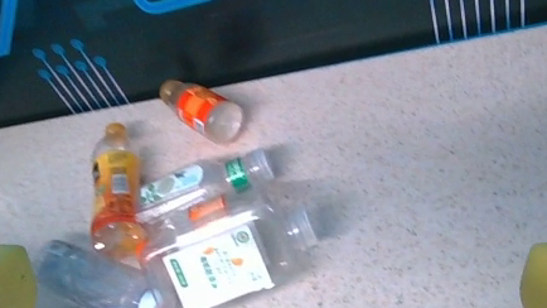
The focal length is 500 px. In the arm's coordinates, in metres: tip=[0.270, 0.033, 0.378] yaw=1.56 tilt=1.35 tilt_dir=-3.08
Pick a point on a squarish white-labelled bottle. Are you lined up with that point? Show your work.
Squarish white-labelled bottle: at (224, 258)
Where the gripper would land if lowered straight down: below the image
Offset right in the image ~ -0.147 m
Offset up in the image ~ 0.202 m
Image right, in the arm's axes = (cos(yaw), sin(yaw)) = (cos(1.56), sin(1.56)) = (0.011, 1.000)
Image up, in the arm's axes = (-sin(yaw), cos(yaw)) = (-1.000, 0.011)
Move = offset right * image right + offset up * image up = -0.147 * (0.011, 1.000) + 0.202 * (-1.000, 0.011) = (-0.204, -0.145) m
Goal = tip + move = (0.270, 0.033) + (-0.204, -0.145) = (0.066, -0.112) m
Length of the move = sqrt((-0.204)**2 + (-0.145)**2) = 0.250 m
Lined up (within 0.02 m)? 0.250 >= 0.02, so no
